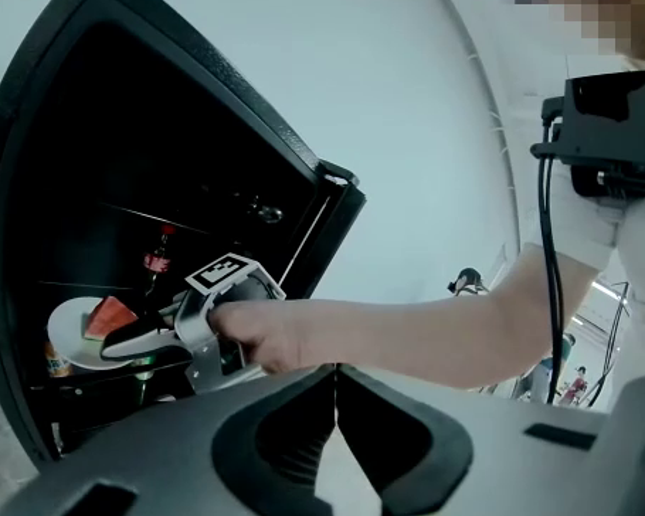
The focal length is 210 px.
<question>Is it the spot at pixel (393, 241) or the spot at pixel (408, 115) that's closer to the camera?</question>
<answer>The spot at pixel (408, 115), by the look of it.</answer>
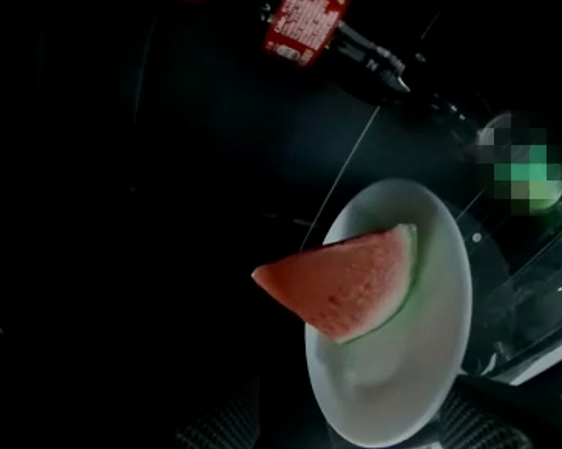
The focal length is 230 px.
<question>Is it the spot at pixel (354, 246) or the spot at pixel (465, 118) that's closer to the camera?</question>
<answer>The spot at pixel (354, 246), by the look of it.</answer>
